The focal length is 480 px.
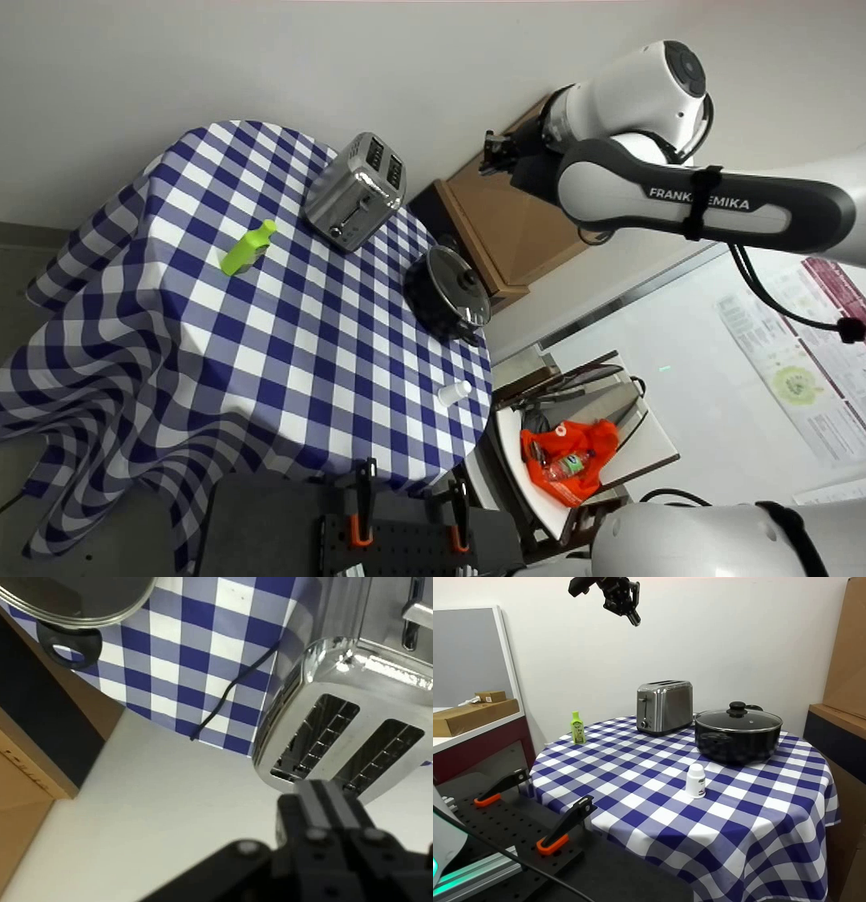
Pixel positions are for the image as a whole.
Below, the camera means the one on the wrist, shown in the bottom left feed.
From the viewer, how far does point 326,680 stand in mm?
385

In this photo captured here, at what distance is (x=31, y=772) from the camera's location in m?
1.094

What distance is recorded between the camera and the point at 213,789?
100.4 centimetres

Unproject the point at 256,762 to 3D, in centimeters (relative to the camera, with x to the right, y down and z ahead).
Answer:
(4.2, 2.4, 50.6)

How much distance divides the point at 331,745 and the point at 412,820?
1.373 feet

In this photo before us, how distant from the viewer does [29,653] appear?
105.9cm

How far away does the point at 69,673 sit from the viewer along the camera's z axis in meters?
1.153

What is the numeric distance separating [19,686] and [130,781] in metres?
0.313

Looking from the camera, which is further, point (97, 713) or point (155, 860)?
point (97, 713)

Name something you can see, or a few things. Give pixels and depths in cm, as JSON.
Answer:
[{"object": "toaster", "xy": [376, 670], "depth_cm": 37.5}, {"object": "narrow dark groove", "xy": [410, 637], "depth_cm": 37.8}]

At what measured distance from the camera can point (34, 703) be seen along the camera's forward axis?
106.2cm

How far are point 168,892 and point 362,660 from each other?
31.4 centimetres

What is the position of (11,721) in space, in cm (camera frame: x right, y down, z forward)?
(-42.9, -3.6, 101.1)

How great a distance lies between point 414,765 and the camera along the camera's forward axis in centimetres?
44.5

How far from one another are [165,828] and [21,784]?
369mm

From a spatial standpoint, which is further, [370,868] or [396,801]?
[396,801]

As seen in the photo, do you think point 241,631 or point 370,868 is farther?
point 241,631

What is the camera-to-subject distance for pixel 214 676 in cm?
70.0
